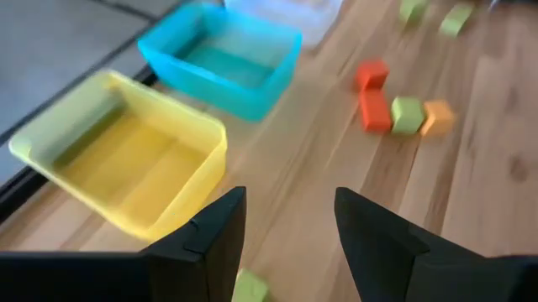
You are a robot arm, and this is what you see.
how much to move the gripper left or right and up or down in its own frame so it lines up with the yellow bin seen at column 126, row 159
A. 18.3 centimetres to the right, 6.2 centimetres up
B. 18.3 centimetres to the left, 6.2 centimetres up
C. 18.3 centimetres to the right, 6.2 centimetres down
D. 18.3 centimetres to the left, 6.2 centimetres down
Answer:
D
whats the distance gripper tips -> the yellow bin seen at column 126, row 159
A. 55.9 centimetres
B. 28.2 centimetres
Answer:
B
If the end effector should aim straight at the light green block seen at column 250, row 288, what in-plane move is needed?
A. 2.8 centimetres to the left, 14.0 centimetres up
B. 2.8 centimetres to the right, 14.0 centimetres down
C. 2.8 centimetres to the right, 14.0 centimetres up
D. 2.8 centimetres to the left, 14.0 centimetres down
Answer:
D
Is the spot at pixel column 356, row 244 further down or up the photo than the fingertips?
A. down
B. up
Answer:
A
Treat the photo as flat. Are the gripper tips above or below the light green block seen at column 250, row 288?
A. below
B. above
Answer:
B
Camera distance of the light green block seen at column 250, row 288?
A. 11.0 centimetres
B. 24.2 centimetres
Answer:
B
